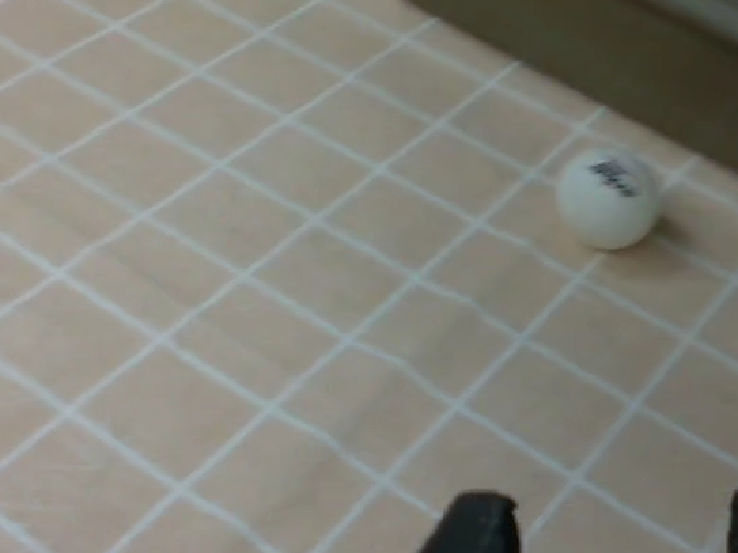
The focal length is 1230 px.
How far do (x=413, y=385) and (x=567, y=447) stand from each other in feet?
0.189

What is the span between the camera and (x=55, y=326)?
448 millimetres

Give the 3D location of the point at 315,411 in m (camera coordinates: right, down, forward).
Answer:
(-0.017, 0.045, 0.422)

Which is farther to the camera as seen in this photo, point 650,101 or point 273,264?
point 650,101

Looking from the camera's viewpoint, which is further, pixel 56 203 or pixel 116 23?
pixel 116 23

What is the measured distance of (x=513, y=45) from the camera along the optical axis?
0.554 metres

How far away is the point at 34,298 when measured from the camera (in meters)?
0.457

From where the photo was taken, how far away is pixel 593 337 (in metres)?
0.443

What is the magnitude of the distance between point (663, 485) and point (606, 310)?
0.079m

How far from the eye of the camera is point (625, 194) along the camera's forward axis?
0.447m

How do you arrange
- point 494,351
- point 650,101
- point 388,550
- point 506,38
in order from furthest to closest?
point 506,38 > point 650,101 > point 494,351 > point 388,550

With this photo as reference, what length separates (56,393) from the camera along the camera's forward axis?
0.429 metres

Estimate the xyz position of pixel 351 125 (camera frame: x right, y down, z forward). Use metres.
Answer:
(-0.007, -0.063, 0.525)

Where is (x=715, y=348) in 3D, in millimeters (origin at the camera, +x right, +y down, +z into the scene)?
(126, 27, 438)

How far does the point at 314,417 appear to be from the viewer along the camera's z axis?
420mm

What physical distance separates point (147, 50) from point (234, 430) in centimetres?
21.1

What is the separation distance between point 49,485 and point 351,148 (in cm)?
18.4

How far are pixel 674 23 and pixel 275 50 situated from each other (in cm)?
18.6

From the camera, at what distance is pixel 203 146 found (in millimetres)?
515

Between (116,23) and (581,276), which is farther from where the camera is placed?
(116,23)

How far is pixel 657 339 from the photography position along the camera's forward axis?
17.40 inches

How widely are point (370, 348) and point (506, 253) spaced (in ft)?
0.230

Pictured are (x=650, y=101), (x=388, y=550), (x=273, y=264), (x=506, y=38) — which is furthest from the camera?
(x=506, y=38)
